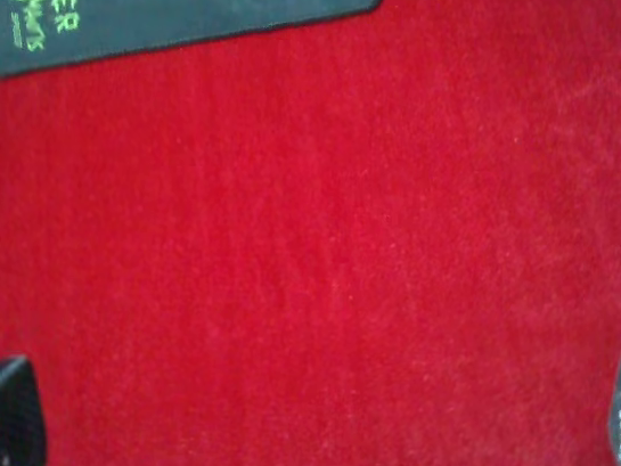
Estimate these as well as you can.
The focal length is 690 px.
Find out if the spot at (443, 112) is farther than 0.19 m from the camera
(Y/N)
Y

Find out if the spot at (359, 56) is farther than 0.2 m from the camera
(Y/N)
Y

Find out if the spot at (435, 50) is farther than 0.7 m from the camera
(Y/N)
N

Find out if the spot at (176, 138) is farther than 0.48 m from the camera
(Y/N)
N

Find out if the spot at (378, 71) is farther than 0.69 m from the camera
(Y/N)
N

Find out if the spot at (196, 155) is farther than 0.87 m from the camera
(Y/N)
N

